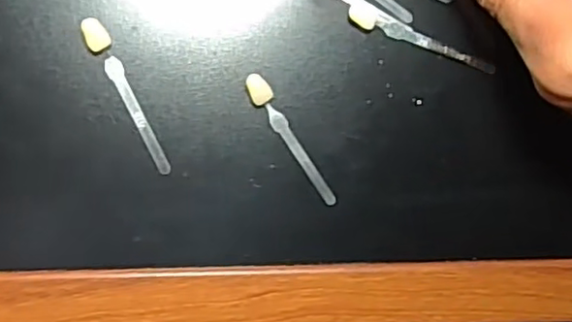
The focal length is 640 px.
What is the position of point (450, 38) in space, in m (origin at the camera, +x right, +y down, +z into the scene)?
(0.062, -0.047, 0.242)

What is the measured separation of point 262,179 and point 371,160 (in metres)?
0.043

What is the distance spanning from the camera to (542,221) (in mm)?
259

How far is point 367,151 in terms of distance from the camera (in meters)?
0.246

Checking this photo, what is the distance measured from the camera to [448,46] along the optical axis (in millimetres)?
242

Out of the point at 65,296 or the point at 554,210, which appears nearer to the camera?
the point at 65,296

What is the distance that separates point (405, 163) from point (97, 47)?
0.403 feet

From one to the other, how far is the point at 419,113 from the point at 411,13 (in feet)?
0.126

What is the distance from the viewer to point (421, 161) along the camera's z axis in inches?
9.80

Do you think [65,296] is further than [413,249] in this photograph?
No

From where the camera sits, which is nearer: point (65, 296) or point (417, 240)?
point (65, 296)

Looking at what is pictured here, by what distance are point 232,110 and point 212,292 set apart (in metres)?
0.067

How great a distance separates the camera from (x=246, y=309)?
24.0 cm

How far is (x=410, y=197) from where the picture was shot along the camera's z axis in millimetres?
251

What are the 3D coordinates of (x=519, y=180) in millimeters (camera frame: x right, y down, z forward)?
(90, 7, 255)

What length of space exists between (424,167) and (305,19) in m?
0.073

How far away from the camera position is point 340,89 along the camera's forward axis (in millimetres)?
241

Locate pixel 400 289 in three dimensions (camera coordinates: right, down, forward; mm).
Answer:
(43, 48, 247)

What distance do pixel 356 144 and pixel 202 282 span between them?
77 mm

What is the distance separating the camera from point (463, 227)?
256 mm

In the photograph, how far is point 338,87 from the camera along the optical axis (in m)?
0.241
